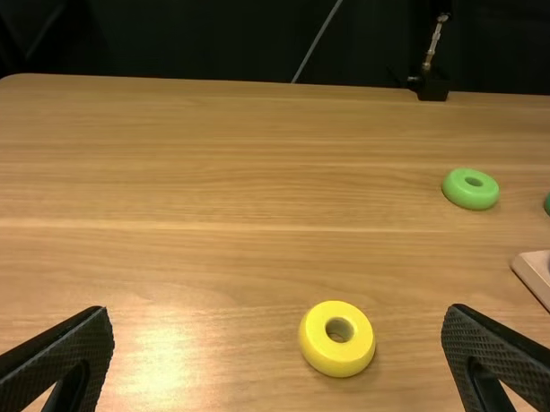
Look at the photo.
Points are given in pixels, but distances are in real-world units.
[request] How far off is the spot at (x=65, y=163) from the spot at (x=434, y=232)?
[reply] approx 38.6 cm
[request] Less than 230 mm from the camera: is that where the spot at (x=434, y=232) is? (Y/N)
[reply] N
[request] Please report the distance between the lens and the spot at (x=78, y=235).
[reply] Estimated at 29.7 cm.
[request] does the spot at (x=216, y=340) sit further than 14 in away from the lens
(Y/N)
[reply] N
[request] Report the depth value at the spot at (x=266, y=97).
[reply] Maybe 54.1 cm.
